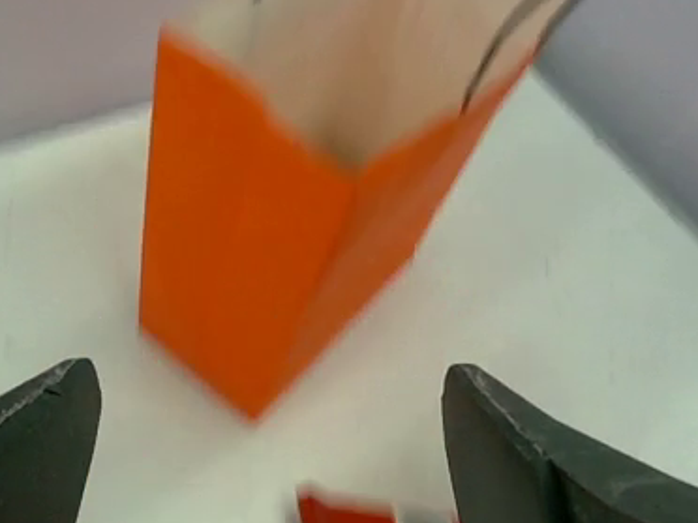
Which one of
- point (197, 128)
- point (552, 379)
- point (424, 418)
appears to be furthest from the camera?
point (552, 379)

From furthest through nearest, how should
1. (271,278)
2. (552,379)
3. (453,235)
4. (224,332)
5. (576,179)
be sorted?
1. (576,179)
2. (453,235)
3. (552,379)
4. (224,332)
5. (271,278)

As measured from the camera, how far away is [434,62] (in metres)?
0.459

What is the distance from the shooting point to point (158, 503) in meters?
0.458

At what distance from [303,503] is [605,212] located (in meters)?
0.424

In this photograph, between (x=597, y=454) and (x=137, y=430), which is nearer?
(x=597, y=454)

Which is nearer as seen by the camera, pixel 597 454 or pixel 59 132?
pixel 597 454

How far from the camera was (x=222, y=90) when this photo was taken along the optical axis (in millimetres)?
298

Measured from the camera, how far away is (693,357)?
643 millimetres

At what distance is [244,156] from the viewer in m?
0.313

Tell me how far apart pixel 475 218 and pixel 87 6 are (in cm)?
36.6

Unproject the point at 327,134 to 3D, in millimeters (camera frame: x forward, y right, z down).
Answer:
(545, -16, -93)

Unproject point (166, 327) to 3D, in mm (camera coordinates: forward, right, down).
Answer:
(462, -117, 42)

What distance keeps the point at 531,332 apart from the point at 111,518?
0.357m

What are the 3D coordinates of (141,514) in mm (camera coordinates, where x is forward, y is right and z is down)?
(451, -131, 160)

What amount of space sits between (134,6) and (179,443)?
32.9 centimetres

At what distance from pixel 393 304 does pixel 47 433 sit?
48.7 centimetres

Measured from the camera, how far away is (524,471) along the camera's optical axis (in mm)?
95

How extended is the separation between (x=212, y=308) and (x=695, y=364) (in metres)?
0.438

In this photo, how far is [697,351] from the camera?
647 millimetres

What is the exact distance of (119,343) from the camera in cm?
51.4

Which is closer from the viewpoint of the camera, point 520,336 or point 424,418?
point 424,418

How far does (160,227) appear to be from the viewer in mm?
390
